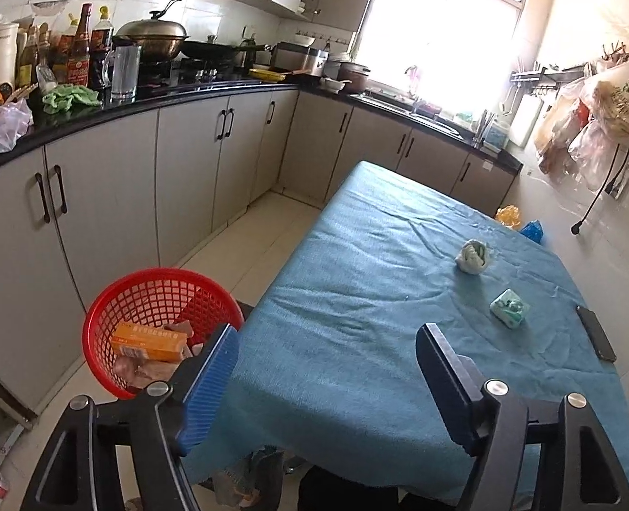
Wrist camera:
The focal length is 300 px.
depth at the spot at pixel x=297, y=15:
162.4 cm
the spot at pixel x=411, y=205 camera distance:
63.4 cm
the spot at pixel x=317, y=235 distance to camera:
42.9 cm
